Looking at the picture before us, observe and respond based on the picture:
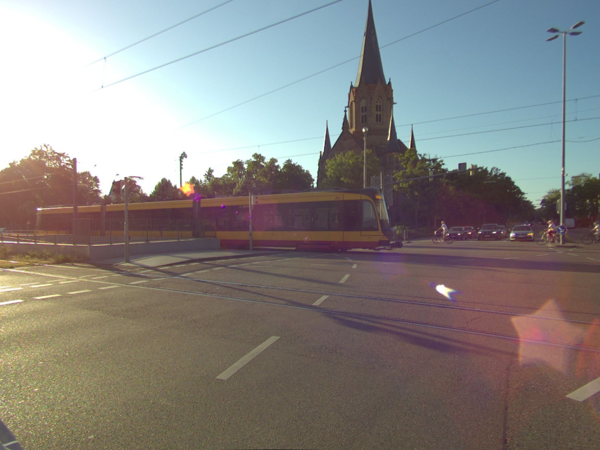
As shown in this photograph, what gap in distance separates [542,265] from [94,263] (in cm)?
1685

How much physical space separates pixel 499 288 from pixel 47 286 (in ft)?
35.6

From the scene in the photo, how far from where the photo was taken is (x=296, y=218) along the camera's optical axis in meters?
21.2

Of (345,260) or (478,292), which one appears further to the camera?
(345,260)

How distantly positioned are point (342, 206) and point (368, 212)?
4.61 feet

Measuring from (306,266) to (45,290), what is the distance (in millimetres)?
7692

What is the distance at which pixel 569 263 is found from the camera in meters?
14.3

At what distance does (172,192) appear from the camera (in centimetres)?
5060

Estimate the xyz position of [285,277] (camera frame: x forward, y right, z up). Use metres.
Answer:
(10.27, -0.39, -1.41)

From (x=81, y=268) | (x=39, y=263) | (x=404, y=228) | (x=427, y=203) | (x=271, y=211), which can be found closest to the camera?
(x=81, y=268)

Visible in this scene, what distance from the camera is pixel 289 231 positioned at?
21222mm

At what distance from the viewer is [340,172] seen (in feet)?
219

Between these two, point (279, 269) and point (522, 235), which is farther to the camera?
point (522, 235)

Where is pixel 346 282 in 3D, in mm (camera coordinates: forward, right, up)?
(9277, 1143, -1386)

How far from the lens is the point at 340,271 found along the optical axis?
11.4 m

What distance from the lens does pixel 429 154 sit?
53509 mm

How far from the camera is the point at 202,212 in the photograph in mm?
24899

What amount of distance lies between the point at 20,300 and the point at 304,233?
48.0ft

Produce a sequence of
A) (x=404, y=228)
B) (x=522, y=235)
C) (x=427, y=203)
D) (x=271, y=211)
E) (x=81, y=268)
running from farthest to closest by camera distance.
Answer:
(x=427, y=203)
(x=522, y=235)
(x=271, y=211)
(x=404, y=228)
(x=81, y=268)

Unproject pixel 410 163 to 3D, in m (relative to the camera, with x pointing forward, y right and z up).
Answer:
(55.31, 15.95, 8.67)

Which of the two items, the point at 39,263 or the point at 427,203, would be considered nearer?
the point at 39,263

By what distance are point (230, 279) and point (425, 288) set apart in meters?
4.99

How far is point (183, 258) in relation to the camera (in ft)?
50.3
